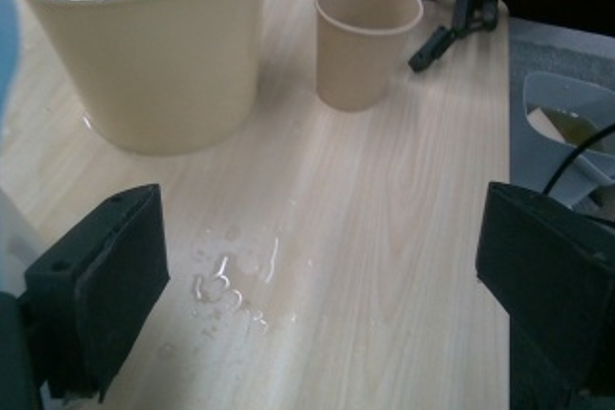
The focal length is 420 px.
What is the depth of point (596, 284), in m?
0.062
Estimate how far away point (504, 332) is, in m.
0.241
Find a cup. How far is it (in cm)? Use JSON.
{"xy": [366, 6], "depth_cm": 31.9}
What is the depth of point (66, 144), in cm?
30.1
